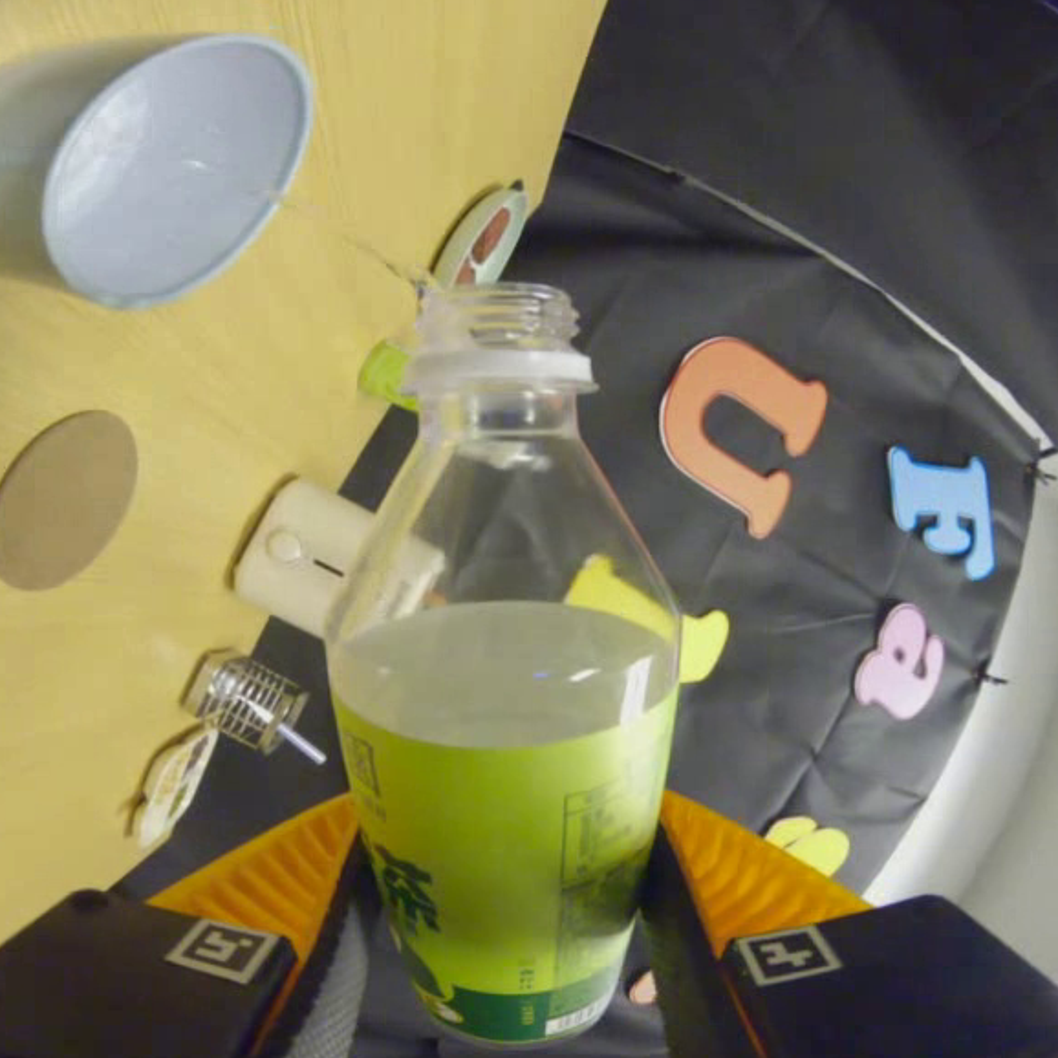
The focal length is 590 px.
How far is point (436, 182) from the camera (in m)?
0.495
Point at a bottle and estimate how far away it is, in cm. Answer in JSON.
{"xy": [498, 681], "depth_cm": 8.5}
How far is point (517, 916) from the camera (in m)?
0.090
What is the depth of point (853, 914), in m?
0.066
